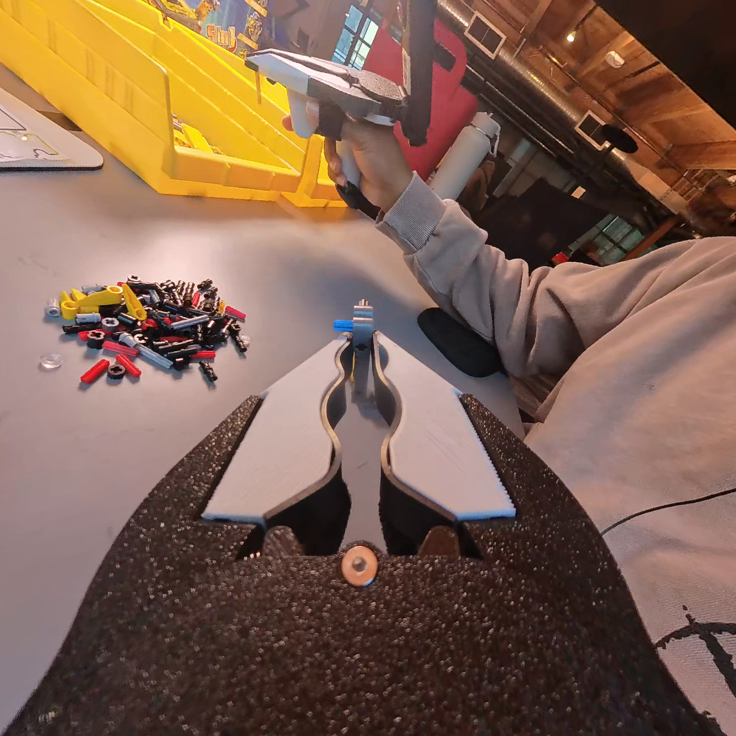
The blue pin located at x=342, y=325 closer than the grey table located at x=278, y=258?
yep
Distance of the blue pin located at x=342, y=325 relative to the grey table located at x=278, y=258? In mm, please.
259
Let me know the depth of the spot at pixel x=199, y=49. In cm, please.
42.7
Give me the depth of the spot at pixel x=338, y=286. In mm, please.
385
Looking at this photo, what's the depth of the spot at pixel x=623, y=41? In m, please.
3.788
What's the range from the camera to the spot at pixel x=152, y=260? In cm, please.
24.6
